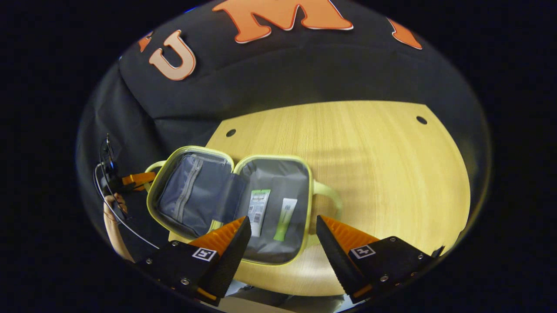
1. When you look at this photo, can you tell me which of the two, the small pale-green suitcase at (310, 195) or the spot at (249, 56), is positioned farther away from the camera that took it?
spot at (249, 56)
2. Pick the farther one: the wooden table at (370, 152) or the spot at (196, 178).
spot at (196, 178)
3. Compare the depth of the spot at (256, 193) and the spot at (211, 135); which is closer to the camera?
spot at (256, 193)
